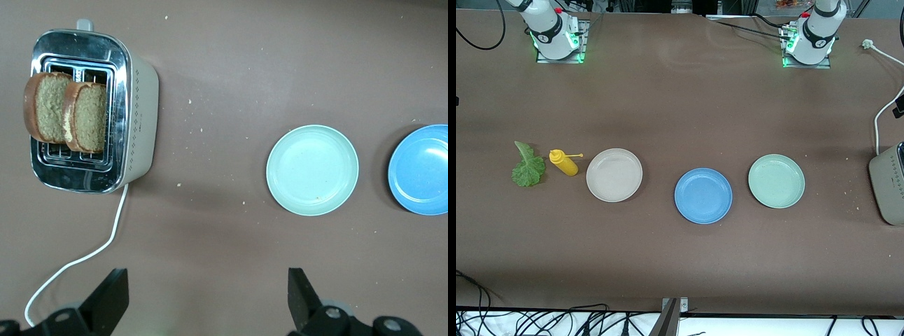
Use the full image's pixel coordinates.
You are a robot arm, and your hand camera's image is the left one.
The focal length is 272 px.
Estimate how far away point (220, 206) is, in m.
0.62
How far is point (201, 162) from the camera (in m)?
0.60
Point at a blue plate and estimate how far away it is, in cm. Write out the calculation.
Location: (423, 170)
Edges: (417, 129), (417, 213)
Size in pixels = 213 - 129 = 84 px
Actual size ≈ 18.4 cm
Distance = focal length · actual size / size in pixels = 272 · 18.4 / 84 = 59.6 cm
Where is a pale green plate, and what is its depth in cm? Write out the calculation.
Location: (311, 169)
Edges: (266, 170), (358, 170)
Size in pixels = 358 - 266 = 92 px
Actual size ≈ 19.8 cm
Distance = focal length · actual size / size in pixels = 272 · 19.8 / 92 = 58.5 cm
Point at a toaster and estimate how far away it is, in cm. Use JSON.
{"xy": [136, 119], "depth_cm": 45.0}
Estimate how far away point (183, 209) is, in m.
0.62
